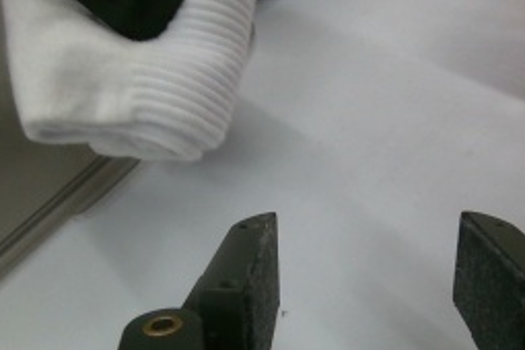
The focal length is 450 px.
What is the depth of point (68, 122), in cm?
13.6
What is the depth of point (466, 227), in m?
0.10
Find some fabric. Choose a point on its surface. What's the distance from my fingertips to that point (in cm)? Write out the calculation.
Where the fingertips would meet: at (367, 250), depth ≈ 11.2 cm
Fabric: at (138, 97), depth ≈ 13.6 cm
Forward = object depth - fingertip depth = 13.6 - 11.2 = 2.4 cm
Right of the fingertips ≈ -6.8 cm
Down from the fingertips ≈ -4.5 cm
Straight-line distance = √(forward² + right² + down²) = √(2.4² + (-6.8)² + (-4.5)²) = 8.5 cm
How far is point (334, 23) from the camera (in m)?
0.23
